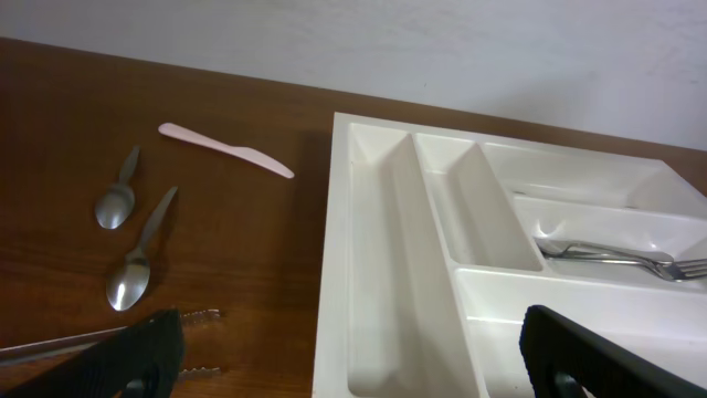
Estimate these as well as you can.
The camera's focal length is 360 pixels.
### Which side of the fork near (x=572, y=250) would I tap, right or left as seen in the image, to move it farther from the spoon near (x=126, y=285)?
left

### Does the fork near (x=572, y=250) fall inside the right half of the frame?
yes

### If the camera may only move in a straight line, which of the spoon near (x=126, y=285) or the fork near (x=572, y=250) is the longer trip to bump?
the fork

